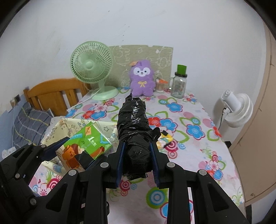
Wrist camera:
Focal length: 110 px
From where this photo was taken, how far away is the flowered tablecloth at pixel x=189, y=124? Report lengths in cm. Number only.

39.2

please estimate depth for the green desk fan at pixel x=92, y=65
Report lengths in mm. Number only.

396

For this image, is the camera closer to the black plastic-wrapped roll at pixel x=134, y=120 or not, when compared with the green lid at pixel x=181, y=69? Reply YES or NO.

YES

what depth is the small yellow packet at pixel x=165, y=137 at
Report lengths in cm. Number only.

30.8

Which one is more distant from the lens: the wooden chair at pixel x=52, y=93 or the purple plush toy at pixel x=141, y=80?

wooden chair

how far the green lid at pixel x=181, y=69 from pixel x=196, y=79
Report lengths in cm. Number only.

22.9

